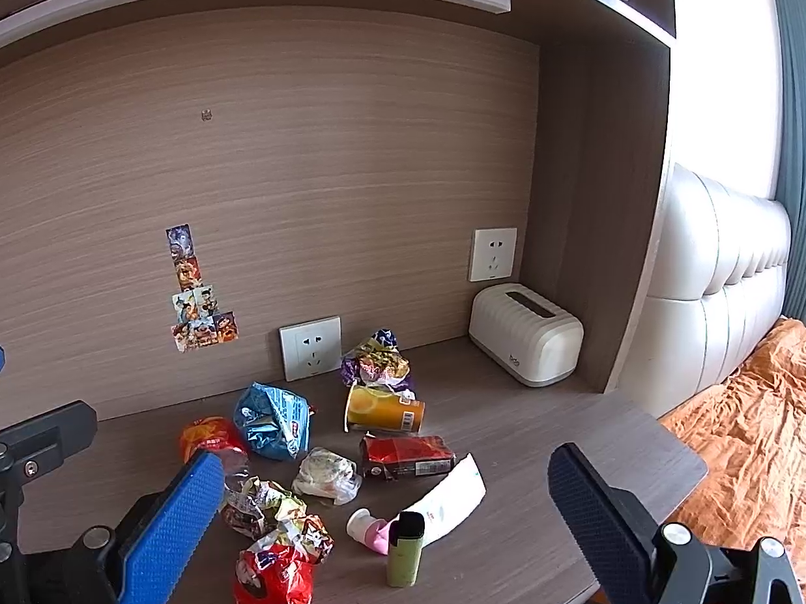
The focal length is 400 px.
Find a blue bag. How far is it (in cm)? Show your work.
Pixel: (271, 423)
Edges: (233, 412), (310, 433)
Size in the image = √((310 - 233)² + (433 - 412)²) = 80 px
Actual size ≈ 8.8 cm
Depth = focal length × actual size / size in the image = 400 × 8.8 / 80 = 44.0 cm
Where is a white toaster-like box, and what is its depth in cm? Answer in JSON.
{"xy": [526, 341], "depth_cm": 52.8}
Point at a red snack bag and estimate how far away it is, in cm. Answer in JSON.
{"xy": [271, 592], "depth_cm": 24.2}
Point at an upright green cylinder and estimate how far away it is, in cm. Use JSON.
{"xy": [406, 550], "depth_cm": 26.7}
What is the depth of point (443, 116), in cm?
46.0
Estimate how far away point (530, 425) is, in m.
0.485
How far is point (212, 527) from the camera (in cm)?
34.4
